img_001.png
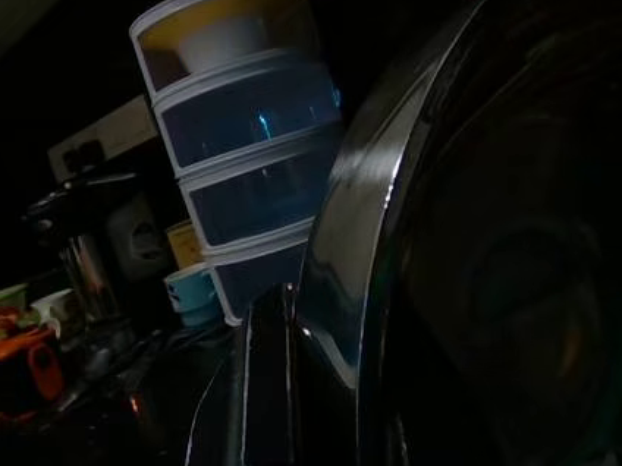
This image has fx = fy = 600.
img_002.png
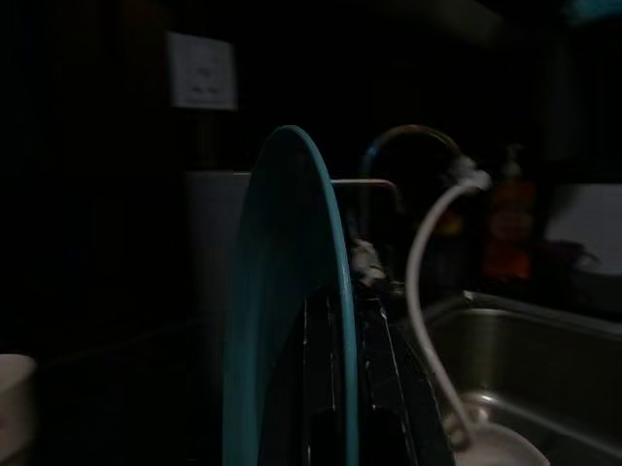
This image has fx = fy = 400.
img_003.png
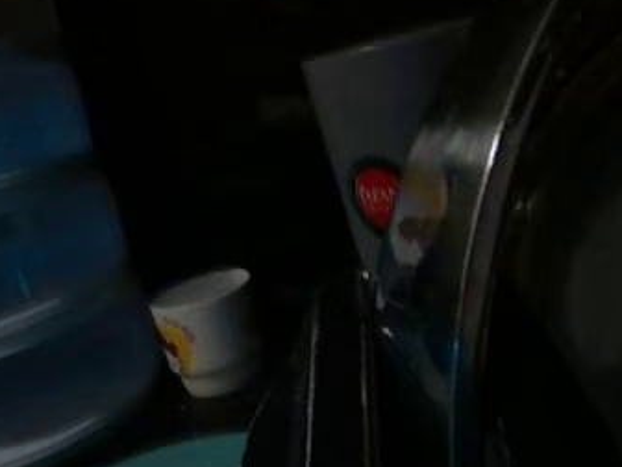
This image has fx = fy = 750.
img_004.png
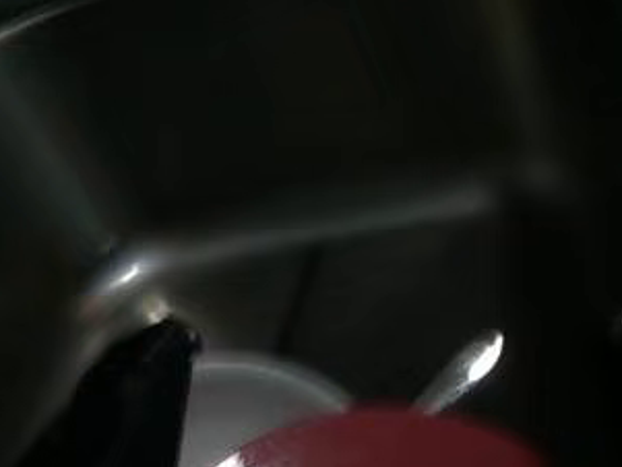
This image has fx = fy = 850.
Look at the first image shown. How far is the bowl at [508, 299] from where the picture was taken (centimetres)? 13.9 cm
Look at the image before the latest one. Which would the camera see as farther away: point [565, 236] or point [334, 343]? Point [565, 236]
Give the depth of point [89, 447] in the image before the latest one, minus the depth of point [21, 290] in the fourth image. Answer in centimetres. 11.7 cm
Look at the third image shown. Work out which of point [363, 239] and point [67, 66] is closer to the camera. Point [363, 239]
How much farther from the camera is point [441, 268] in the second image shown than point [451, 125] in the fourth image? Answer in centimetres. 29.8 cm
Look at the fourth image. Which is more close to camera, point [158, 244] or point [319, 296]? Point [319, 296]
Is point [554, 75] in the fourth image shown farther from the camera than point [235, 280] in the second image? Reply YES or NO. YES
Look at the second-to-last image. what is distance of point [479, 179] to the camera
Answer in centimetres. 7.0 cm
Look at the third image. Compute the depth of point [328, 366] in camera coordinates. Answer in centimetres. 7.5 cm
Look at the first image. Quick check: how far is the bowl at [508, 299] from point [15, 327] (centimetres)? 118.7 cm
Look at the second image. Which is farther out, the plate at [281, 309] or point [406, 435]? The plate at [281, 309]
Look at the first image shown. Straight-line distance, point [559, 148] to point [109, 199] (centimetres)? 85.0 cm
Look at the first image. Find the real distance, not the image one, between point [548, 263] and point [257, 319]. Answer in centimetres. 9.0 cm
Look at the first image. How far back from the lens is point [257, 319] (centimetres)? 8.3 cm
